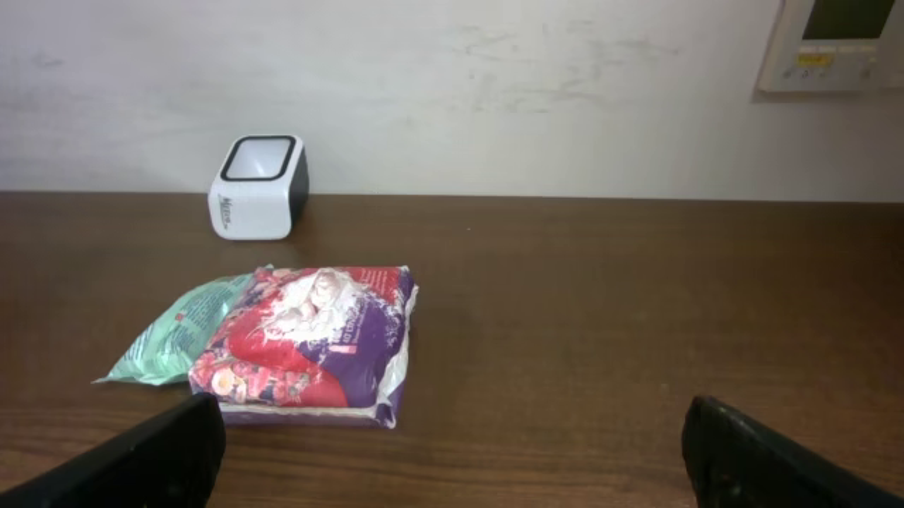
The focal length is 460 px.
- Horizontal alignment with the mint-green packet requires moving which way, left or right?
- left
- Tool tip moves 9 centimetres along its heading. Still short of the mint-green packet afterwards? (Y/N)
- Y
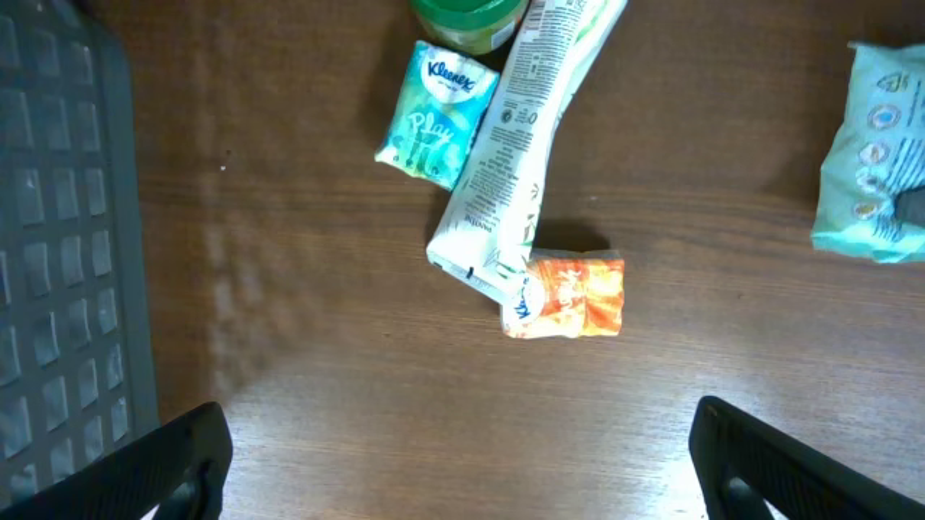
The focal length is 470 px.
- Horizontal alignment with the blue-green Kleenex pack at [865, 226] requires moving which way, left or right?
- right
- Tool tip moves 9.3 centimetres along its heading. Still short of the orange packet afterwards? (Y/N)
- Y
